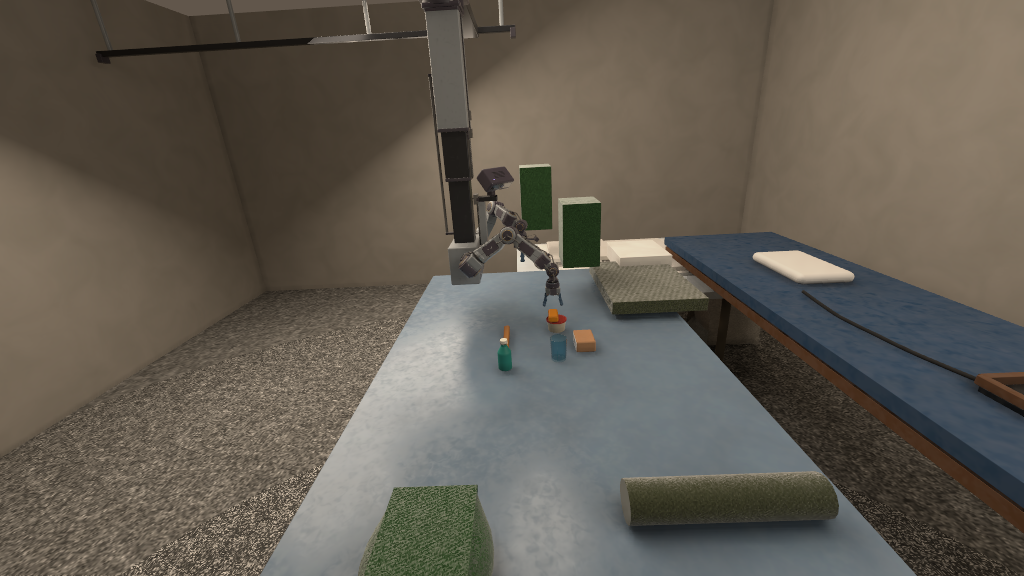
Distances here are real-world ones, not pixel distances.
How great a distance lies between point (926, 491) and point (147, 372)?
523.9cm

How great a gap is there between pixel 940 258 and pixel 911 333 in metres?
1.48

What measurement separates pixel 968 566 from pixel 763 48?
449.6cm

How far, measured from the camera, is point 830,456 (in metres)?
2.19

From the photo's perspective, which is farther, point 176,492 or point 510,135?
point 510,135

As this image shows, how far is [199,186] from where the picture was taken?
420.7 centimetres

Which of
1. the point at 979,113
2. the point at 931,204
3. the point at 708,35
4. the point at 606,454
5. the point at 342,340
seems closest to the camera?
the point at 606,454

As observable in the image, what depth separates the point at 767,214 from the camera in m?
4.36

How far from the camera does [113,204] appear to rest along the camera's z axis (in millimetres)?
3305

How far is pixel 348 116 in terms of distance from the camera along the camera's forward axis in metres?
4.49

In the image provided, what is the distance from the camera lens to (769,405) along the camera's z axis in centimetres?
260.5

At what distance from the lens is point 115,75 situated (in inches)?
132.78

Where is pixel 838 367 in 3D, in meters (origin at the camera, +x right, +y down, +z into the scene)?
(1.218, 0.297, 1.530)

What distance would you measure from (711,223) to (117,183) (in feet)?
19.02

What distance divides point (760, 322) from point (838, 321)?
0.31 metres

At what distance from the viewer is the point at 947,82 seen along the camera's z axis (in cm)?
249.2

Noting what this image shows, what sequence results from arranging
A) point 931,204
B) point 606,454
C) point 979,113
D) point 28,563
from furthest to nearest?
point 931,204 > point 979,113 > point 28,563 > point 606,454

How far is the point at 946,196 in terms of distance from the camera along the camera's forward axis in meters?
2.53

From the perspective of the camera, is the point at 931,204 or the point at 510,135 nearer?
the point at 931,204

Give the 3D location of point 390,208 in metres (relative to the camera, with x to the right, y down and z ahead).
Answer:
(-1.434, -0.938, 4.839)

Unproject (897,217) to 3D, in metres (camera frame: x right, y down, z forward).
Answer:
(2.693, -0.492, 2.863)

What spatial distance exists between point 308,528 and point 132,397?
305.1 centimetres

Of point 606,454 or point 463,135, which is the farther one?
point 463,135
